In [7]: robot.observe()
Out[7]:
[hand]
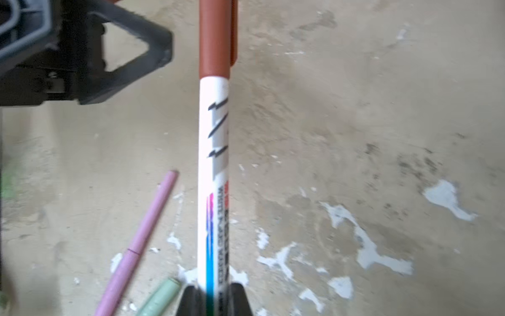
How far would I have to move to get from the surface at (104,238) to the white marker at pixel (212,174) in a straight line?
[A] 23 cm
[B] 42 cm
[A] 23 cm
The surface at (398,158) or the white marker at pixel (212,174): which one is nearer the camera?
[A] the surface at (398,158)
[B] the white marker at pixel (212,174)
[B] the white marker at pixel (212,174)
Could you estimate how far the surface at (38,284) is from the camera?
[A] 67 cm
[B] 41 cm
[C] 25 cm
[C] 25 cm
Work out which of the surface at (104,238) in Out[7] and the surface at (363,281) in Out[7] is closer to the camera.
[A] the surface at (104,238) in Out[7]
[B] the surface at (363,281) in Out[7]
[B] the surface at (363,281) in Out[7]
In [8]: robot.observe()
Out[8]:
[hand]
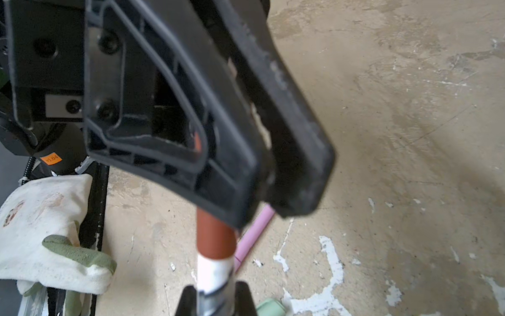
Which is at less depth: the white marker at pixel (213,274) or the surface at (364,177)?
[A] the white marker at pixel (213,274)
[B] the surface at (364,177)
[A] the white marker at pixel (213,274)
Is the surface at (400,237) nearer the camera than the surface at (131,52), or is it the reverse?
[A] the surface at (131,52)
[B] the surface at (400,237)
[A] the surface at (131,52)
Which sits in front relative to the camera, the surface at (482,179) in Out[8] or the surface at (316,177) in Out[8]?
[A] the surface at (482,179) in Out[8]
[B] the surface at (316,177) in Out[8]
[B] the surface at (316,177) in Out[8]
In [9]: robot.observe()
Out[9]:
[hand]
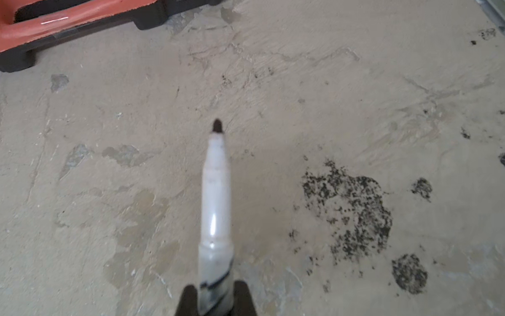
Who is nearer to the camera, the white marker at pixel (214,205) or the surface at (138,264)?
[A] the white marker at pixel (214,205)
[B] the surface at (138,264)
[A] the white marker at pixel (214,205)
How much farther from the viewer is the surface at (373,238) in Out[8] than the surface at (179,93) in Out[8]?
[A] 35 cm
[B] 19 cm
[B] 19 cm
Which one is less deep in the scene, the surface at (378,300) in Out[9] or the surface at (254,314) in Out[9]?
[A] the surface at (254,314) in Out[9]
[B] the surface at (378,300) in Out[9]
[A] the surface at (254,314) in Out[9]
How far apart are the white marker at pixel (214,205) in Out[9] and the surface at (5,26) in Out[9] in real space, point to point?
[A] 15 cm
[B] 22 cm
[B] 22 cm
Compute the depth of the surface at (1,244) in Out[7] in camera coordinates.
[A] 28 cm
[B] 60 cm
[A] 28 cm
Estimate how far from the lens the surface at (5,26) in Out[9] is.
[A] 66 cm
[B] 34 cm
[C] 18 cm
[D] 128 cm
[C] 18 cm
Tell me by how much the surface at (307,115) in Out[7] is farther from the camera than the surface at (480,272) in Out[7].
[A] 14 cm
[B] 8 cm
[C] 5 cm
[B] 8 cm
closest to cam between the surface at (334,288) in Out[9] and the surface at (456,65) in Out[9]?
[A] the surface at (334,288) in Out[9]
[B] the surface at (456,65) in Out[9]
[A] the surface at (334,288) in Out[9]
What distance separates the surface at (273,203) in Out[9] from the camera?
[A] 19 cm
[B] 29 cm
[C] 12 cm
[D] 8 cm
[A] 19 cm
